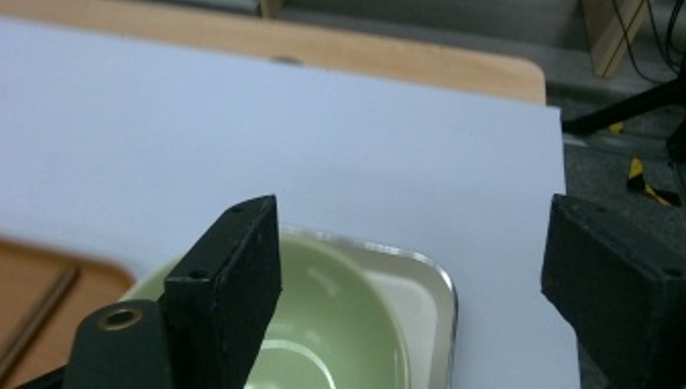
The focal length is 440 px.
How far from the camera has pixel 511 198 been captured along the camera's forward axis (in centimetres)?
29.4

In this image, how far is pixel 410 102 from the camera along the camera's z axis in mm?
360

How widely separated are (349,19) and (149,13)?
47.08 inches

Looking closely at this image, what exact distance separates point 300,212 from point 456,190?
0.107m

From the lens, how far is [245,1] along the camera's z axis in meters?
1.483

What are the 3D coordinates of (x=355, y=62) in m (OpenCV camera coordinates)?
(0.013, -0.128, 0.428)

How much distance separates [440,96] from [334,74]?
94 millimetres

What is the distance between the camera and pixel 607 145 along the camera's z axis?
115.4 cm

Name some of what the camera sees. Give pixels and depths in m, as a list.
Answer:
- bowl (338,345): 0.211 m

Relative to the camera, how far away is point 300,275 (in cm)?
20.4

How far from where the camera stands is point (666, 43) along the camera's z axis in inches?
54.93

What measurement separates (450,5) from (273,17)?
0.656 metres

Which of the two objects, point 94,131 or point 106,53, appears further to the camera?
point 106,53

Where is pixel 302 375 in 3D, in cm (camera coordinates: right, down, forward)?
(-1.9, 8.8, 21.5)

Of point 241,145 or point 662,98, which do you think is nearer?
point 241,145

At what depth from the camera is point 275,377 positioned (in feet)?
0.705

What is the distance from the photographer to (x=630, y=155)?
3.701 ft

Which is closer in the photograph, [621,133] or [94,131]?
[94,131]
